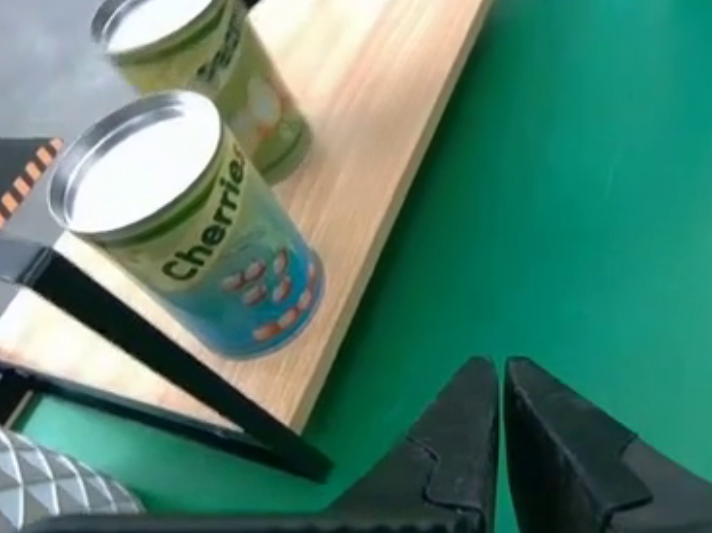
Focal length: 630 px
Find the depth of the wide can at (158,190). -> Around 210 mm.
Work out how long the wide can at (158,190) is. -> Around 111 mm.
Set the gripper width for the wide can at (158,190): how wide is it? -> Around 58 mm.
